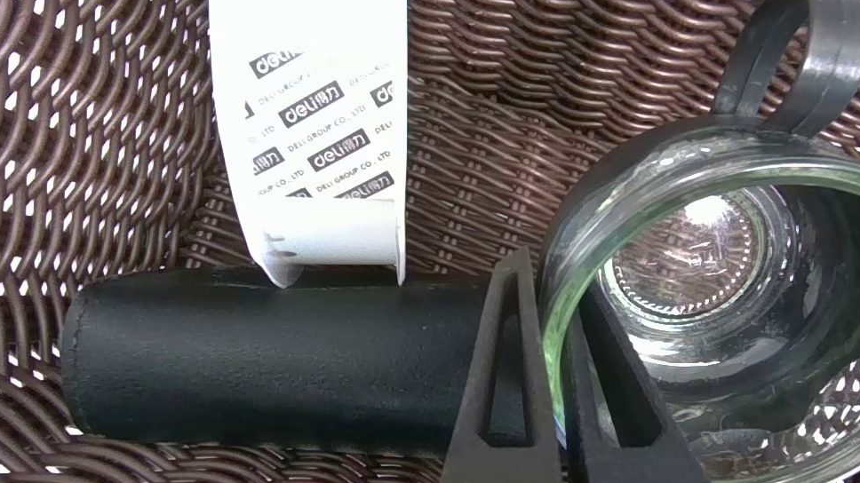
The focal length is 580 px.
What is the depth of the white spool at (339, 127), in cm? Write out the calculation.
Actual size ≈ 3.7 cm
Edges: (218, 127), (406, 127)
Apparent size = 406 - 218 = 188 px
Distance = focal length · actual size / apparent size = 580 · 3.7 / 188 = 11.4 cm
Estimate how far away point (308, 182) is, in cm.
12.3
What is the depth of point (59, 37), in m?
0.142
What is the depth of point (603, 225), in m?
0.131
